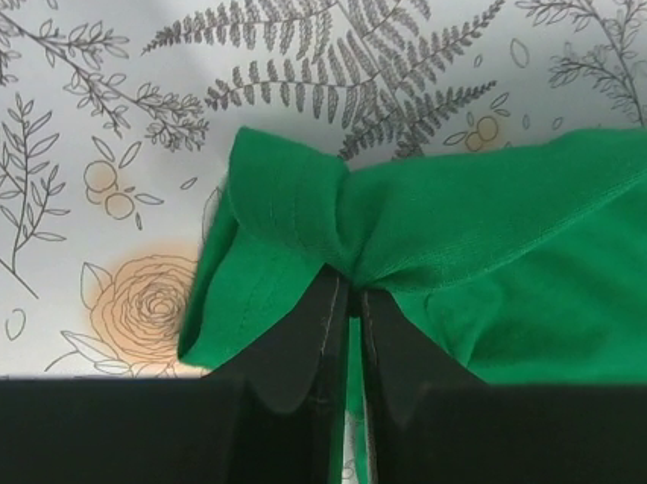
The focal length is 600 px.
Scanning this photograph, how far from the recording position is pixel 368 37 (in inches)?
7.06

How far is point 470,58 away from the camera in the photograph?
18.9 centimetres

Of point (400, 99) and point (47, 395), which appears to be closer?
point (47, 395)

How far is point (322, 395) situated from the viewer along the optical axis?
0.238 feet

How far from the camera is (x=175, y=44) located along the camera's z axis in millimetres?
168

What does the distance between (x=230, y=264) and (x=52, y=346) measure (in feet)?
0.203

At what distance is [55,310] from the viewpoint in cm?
19.0

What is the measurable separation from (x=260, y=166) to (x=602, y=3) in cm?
12.8

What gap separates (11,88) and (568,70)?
174 mm

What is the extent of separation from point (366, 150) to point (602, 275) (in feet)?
0.384

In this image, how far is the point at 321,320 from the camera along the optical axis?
0.104 meters

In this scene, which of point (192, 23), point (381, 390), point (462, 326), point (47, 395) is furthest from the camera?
point (462, 326)

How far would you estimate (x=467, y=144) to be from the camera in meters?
0.200

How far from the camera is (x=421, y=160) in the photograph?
18.3cm

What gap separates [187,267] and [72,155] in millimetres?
49

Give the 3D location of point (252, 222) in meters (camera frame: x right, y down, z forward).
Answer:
(-0.021, -0.006, 0.178)

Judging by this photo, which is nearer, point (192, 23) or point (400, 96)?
point (192, 23)

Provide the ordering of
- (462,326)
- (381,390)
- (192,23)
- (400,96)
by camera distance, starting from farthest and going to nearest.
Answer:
1. (462,326)
2. (400,96)
3. (192,23)
4. (381,390)

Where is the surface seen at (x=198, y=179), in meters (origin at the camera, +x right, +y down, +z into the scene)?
(-0.038, -0.019, 0.184)

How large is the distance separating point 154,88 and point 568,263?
0.166 m

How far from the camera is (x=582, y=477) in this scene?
3.0 cm

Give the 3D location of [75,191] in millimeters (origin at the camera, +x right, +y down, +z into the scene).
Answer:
(-73, -15, 178)

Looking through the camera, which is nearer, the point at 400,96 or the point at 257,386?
the point at 257,386
